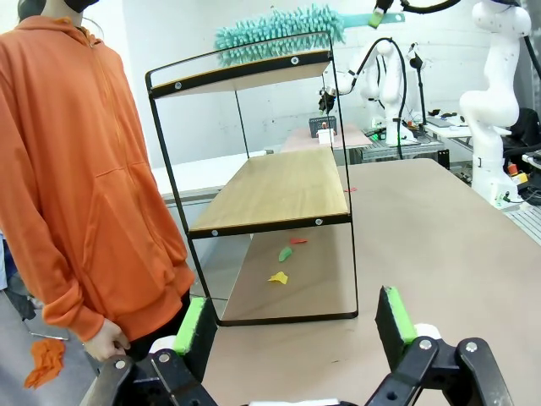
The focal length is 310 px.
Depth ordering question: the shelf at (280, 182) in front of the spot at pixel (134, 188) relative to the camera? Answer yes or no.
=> yes
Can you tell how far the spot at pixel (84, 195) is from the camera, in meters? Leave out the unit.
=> 0.469
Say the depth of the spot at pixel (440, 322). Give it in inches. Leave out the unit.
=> 13.7
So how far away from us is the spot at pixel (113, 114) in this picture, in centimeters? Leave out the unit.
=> 55.6
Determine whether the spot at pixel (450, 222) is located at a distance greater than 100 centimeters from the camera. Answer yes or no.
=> no
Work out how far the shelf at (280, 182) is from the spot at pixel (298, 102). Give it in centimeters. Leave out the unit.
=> 329.9
